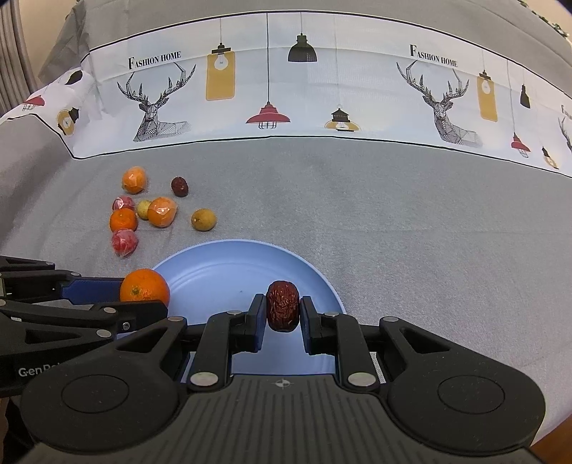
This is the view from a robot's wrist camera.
Depth-wise, which is further back, the surface at column 293, row 372 or the surface at column 442, row 201?
the surface at column 442, row 201

The surface at column 293, row 372 to the surface at column 139, row 207, how far?
approx. 27.2 centimeters

From this vantage point, how far off is the surface at column 355, row 203?
approx. 32.4 centimeters

how far away is the surface at column 139, row 207 from the camera in this shot
approx. 31.1 centimeters

Give me the range from the camera to the surface at column 88, row 199.
approx. 34.6 centimeters

what depth is the surface at column 223, row 40 at
approx. 43.4 centimeters

I'm wondering how far the surface at column 88, row 199 is from the surface at column 442, row 201.
approx. 54.2 centimeters

